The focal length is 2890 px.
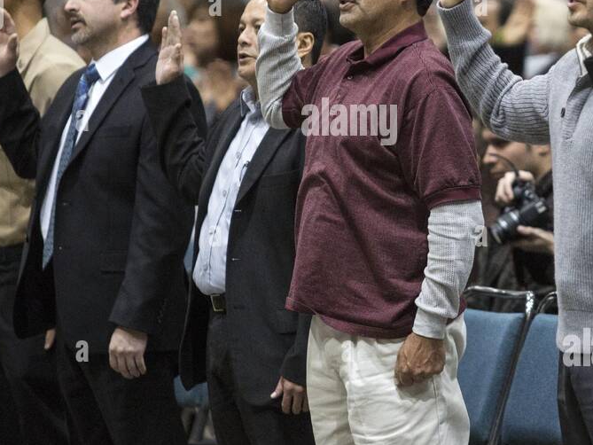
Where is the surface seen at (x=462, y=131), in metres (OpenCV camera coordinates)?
(0.31, -0.17, 5.38)

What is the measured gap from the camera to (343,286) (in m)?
5.43

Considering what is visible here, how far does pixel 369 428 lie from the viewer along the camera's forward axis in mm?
5382

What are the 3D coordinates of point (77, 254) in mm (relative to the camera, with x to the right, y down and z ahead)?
(-508, 75, 6724)

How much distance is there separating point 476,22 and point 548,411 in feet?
4.49

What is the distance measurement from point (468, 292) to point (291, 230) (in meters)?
1.47

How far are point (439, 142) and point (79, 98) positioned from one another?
188cm

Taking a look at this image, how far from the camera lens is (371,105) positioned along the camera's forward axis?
547 centimetres

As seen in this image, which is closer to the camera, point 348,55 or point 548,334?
point 348,55

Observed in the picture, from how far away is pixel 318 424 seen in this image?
5611 millimetres

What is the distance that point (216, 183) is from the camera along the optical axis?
255 inches

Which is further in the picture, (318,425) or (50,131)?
(50,131)

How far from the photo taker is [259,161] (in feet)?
20.4

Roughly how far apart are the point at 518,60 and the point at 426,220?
210 inches

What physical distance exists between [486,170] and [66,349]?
2.26m

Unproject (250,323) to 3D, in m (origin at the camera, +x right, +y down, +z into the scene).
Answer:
(-0.10, 0.21, 6.06)

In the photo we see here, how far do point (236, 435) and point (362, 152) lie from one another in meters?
1.09

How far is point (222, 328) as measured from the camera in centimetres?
627

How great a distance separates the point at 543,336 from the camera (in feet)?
22.8

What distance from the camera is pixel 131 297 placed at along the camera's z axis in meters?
6.48
